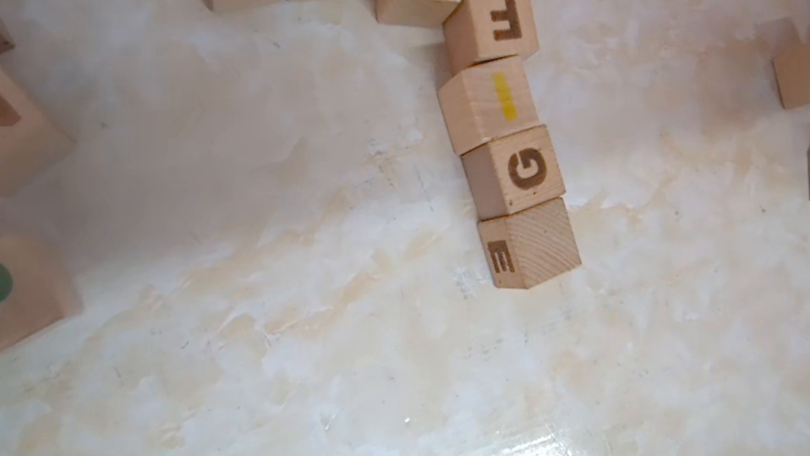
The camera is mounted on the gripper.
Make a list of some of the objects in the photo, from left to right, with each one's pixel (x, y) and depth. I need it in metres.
wooden letter block: [511, 173]; 0.237 m
wooden letter block: [524, 249]; 0.236 m

